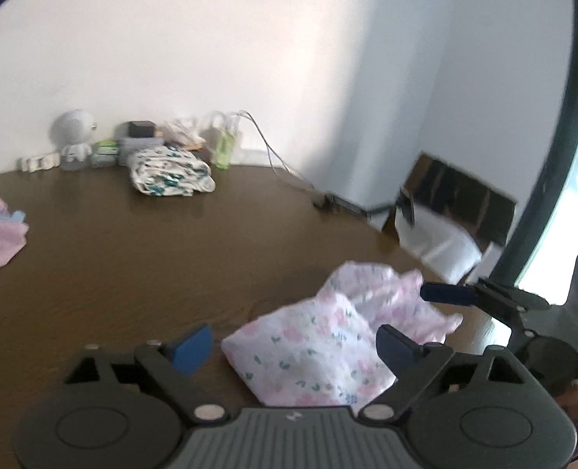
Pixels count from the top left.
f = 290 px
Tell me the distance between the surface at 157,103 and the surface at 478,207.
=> 95.2 centimetres
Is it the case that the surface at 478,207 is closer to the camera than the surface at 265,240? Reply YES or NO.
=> NO
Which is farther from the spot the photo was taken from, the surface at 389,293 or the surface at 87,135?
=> the surface at 87,135
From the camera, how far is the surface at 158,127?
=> 61.7 centimetres
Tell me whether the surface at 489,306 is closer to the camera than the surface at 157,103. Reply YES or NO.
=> YES
